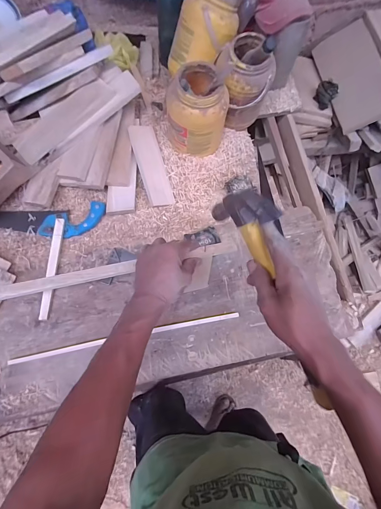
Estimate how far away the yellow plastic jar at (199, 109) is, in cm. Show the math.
Edges: (199, 62), (198, 156)
Actual span ~ 25.4 cm
Span in the image = sqrt((199 - 198)**2 + (156 - 62)**2) = 94 px
Focal length ~ 270 px
Distance from the camera = focal length * actual span / span in the image = 270 * 25.4 / 94 = 73.0 cm
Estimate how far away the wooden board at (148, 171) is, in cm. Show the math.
Edges: (138, 125), (163, 206)
Actual span ~ 23.8 cm
Span in the image = sqrt((163 - 138)**2 + (206 - 125)**2) = 85 px
Distance from the camera = focal length * actual span / span in the image = 270 * 23.8 / 85 = 75.6 cm
